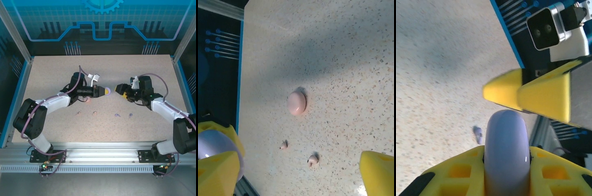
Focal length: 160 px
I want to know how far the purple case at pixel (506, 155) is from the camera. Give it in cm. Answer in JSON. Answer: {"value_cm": 6.4}
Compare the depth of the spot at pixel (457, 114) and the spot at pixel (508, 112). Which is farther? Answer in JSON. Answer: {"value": "spot at pixel (457, 114)"}
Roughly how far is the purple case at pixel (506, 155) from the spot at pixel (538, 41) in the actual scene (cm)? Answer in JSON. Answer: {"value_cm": 16.5}
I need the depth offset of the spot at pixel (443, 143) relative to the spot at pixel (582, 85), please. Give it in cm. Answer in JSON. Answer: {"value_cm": 14.4}
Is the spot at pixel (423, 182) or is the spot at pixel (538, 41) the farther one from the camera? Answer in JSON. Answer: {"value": "spot at pixel (538, 41)"}
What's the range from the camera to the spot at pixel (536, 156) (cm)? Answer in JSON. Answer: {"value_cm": 7.7}
